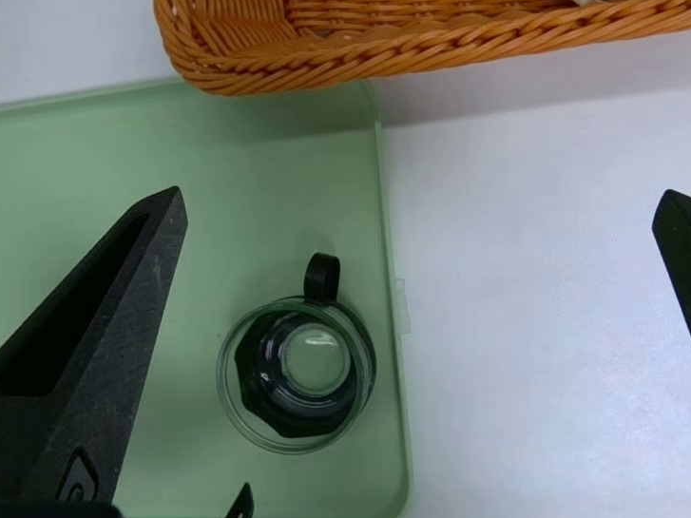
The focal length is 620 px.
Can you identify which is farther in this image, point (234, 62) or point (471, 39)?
point (234, 62)

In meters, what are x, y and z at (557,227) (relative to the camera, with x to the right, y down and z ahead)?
(0.114, -0.017, 0.328)

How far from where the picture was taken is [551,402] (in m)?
0.330

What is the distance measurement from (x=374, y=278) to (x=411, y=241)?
0.096 feet

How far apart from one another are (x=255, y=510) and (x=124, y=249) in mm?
306

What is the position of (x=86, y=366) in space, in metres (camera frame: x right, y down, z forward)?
(-0.032, 0.013, 0.078)

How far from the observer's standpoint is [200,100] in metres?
0.369

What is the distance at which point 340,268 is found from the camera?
1.157ft

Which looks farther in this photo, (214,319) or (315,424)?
(214,319)

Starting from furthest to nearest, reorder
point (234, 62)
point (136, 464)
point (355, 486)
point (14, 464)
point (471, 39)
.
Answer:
point (136, 464) → point (355, 486) → point (234, 62) → point (471, 39) → point (14, 464)

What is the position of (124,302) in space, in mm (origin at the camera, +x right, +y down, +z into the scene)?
(-32, 6, 90)

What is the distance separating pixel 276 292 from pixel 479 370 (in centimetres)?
12.3

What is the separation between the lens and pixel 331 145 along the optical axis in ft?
1.154

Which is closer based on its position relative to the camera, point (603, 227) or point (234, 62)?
point (234, 62)

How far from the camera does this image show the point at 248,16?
1.044 ft

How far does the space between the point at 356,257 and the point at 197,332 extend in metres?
0.107

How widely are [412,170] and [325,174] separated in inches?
1.95

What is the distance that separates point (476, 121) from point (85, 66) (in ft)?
0.806

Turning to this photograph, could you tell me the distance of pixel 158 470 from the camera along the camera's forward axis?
38.1cm

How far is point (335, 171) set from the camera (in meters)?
0.351

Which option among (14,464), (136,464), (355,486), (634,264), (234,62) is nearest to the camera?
(14,464)

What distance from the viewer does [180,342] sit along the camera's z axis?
37.6cm

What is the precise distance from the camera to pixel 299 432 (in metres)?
0.324
